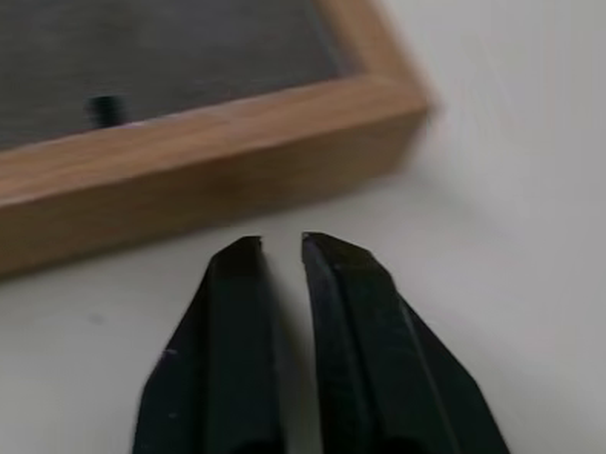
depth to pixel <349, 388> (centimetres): 6.7
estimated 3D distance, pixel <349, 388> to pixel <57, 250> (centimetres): 5.2
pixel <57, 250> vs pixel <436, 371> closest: pixel <436, 371>
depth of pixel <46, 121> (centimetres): 9.7
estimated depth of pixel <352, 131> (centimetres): 9.4
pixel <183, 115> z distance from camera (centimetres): 8.9
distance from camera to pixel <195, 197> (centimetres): 9.4
